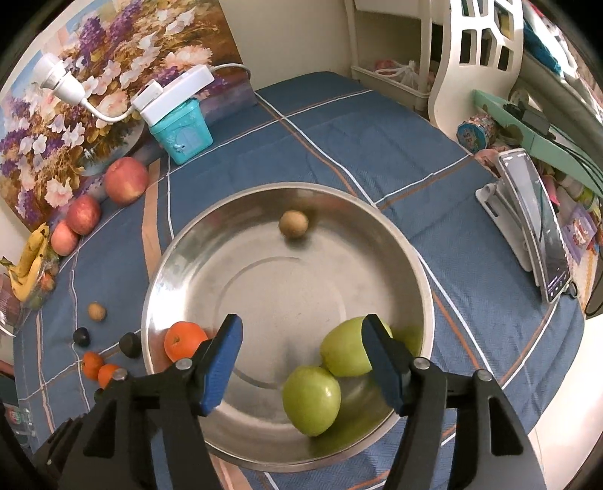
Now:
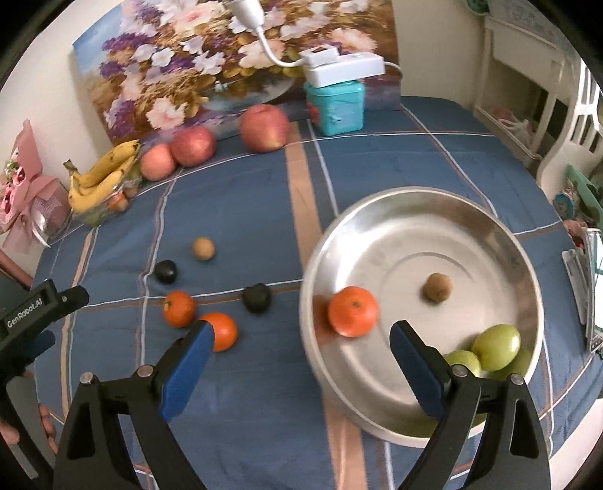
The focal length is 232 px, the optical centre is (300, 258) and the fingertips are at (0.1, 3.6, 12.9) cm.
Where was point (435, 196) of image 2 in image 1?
[255, 197]
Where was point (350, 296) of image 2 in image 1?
[173, 333]
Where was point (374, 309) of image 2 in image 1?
[200, 337]
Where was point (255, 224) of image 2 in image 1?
[124, 278]
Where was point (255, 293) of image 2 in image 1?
[124, 342]
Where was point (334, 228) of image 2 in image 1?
[157, 271]
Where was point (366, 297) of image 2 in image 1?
[186, 330]
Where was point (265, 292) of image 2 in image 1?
[132, 340]
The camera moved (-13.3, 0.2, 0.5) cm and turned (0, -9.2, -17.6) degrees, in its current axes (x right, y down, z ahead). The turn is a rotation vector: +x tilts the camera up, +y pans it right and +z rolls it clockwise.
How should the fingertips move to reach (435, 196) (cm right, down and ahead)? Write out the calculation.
Match in image 1: (255, 197)
Lens distortion: too large to triangulate
Depth by eye ≈ 21.3 cm
Right of the camera ≈ 14.6 cm
Down from the camera ≈ -6.7 cm
Offset = (right, down, depth) - fingertips = (14.6, -6.7, 21.3) - (0.1, 3.6, 12.9) = (14.5, -10.3, 8.4) cm
Between the fingers? no
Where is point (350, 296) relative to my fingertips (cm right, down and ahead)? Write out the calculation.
Match in image 1: (173, 333)
Lens distortion: too large to triangulate
Depth by eye ≈ 17.7 cm
Right of the camera = (x - centre x) * depth / focal length = (350 - 300) * 17.7 / 232 = 3.8 cm
Down from the camera = (y - centre y) * depth / focal length = (296 - 258) * 17.7 / 232 = 2.9 cm
Offset = (right, down, depth) - fingertips = (3.8, 2.9, 17.7) - (0.1, 3.6, 12.9) = (3.7, -0.7, 4.8) cm
Between the fingers? no
